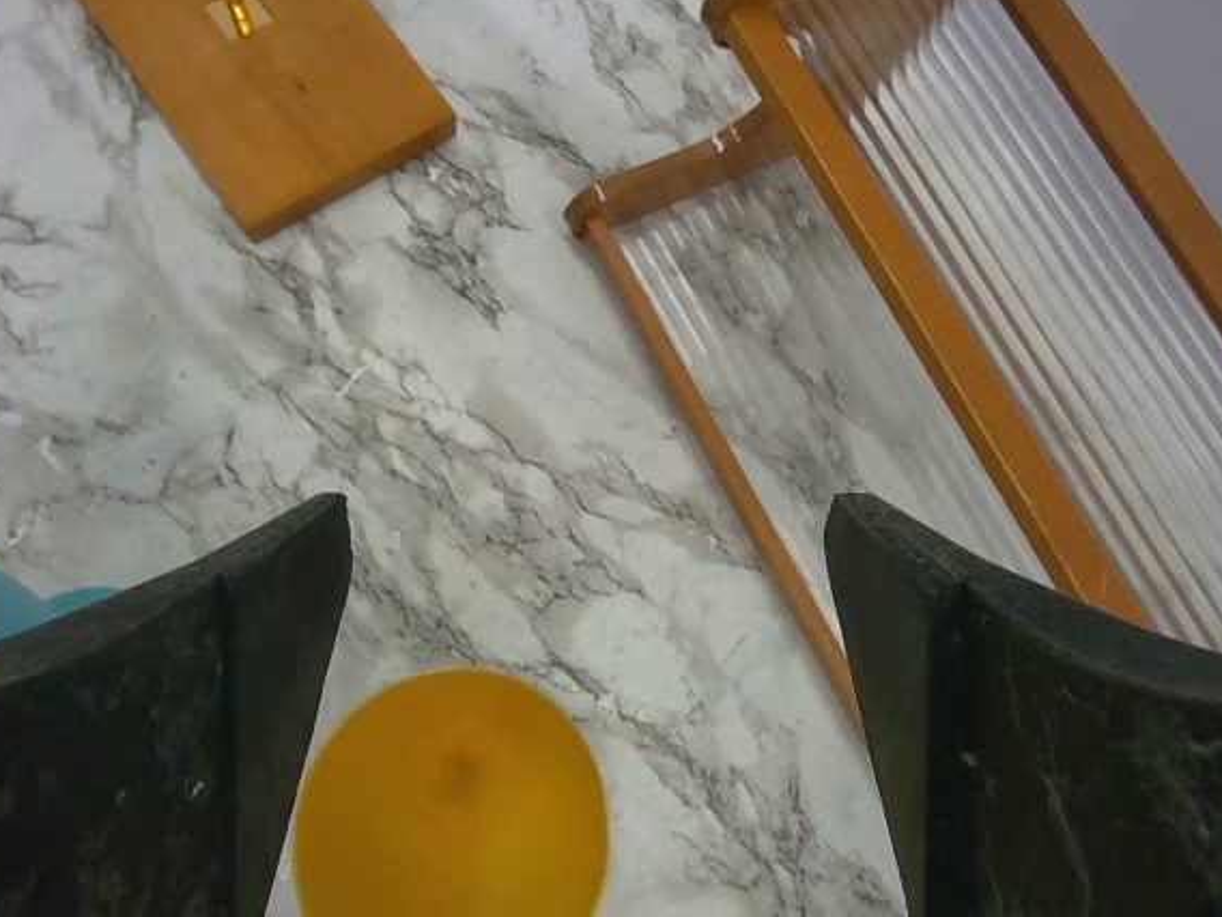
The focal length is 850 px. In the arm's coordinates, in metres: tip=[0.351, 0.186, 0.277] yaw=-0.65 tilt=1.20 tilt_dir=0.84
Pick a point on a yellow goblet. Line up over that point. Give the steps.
Yellow goblet: pixel (448, 791)
Going straight down, the gripper lands at: (500, 615)
Gap right in the image ≈ -0.021 m
Gap up in the image ≈ -0.069 m
Image right, in the arm's axes = (cos(yaw), sin(yaw)) = (cos(-0.65), sin(-0.65)) = (0.796, -0.605)
Image up, in the arm's axes = (-sin(yaw), cos(yaw)) = (0.605, 0.796)
Move = gap right * image right + gap up * image up = -0.021 * (0.796, -0.605) + (-0.069) * (0.605, 0.796) = (-0.058, -0.042) m
Target = tip + move = (0.351, 0.186) + (-0.058, -0.042) = (0.293, 0.144) m
Length of the move = sqrt((-0.058)^2 + (-0.042)^2) = 0.072 m
Lined up before the move (within 0.02 m)? 0.072 >= 0.02, so no
